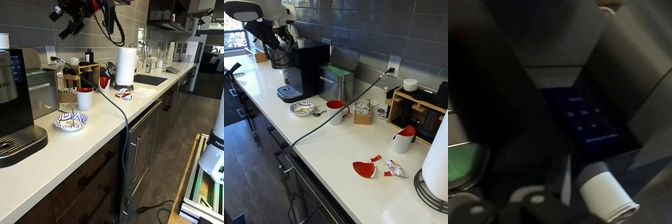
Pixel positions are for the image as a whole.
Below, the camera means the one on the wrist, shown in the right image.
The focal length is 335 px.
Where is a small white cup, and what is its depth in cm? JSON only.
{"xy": [606, 192], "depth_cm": 32.2}
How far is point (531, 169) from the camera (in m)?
0.37
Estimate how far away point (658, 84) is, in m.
0.32
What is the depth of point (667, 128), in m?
0.34
